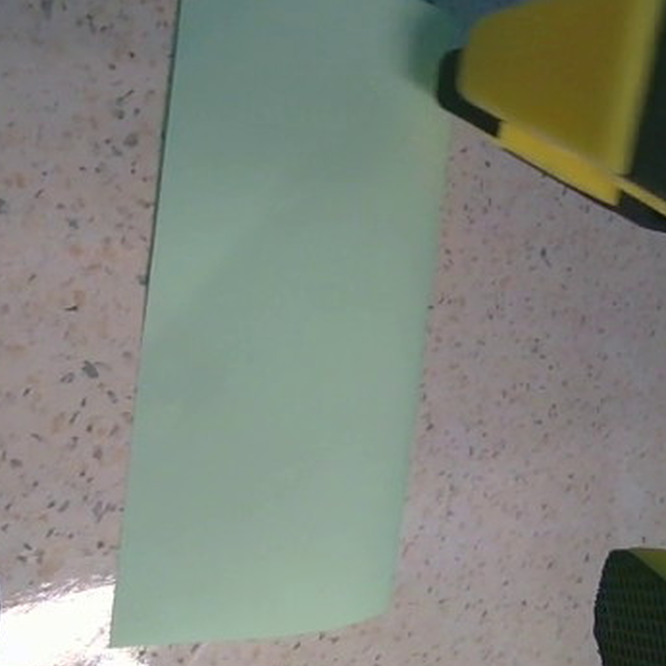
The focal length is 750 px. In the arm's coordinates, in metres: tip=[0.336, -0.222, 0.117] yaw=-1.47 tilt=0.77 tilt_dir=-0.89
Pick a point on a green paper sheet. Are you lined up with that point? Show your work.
Green paper sheet: pixel (295, 243)
Spot straight below the gripper: (11, 422)
Offset right in the picture ≈ 0.083 m
Offset up in the picture ≈ 0.043 m
Picture right, in the arm's axes = (cos(yaw), sin(yaw)) = (cos(-1.47), sin(-1.47)) = (0.101, -0.995)
Picture up, in the arm's axes = (-sin(yaw), cos(yaw)) = (0.995, 0.101)
Move = offset right × picture right + offset up × picture up = 0.083 × (0.101, -0.995) + 0.043 × (0.995, 0.101) = (0.051, -0.078) m
Target = tip + move = (0.336, -0.222) + (0.051, -0.078) = (0.387, -0.300) m
Distance to move = √(0.051² + (-0.078)²) = 0.093 m
Lined up (within 0.02 m)? 0.093 ≥ 0.02, so no
